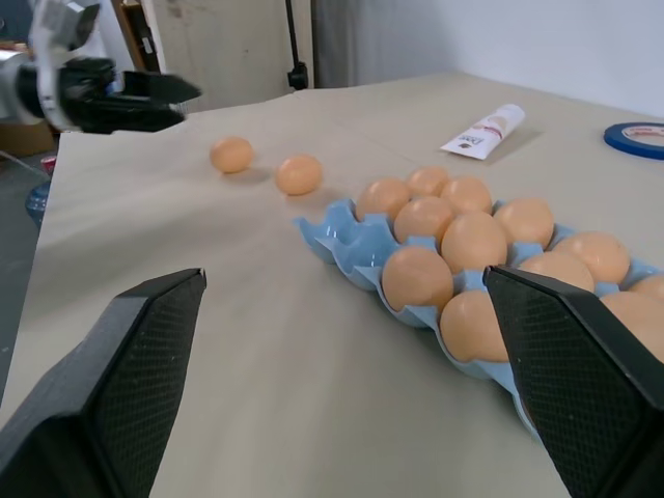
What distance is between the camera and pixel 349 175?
482 millimetres

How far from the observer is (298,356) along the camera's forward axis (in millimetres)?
254

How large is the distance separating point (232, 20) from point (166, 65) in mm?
185

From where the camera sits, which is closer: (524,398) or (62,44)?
(524,398)

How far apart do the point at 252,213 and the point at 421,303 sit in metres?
0.225

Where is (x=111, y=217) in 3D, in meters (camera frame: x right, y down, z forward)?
(-0.226, -0.032, 0.427)

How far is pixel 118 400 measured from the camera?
61mm

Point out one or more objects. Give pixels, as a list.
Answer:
- carton (342,244)

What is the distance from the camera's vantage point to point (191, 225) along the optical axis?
1.320ft

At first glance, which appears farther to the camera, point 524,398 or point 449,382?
point 449,382

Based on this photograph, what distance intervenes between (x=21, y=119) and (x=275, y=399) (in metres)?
0.333

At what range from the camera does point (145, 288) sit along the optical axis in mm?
81

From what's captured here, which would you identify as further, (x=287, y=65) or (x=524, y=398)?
(x=287, y=65)

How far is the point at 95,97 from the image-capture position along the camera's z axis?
0.349 metres

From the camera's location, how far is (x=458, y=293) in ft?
0.838

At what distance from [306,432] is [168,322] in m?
0.155

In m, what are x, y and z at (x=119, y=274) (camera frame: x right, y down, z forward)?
(-0.174, 0.022, 0.342)

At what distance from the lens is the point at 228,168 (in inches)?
19.31
